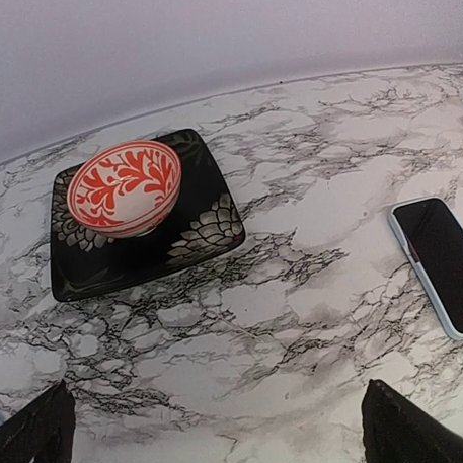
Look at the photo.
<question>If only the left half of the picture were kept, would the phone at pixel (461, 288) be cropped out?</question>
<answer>yes</answer>
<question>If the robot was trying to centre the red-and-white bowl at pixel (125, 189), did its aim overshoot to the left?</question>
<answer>no</answer>
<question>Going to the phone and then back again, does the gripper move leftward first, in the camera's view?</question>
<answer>no</answer>
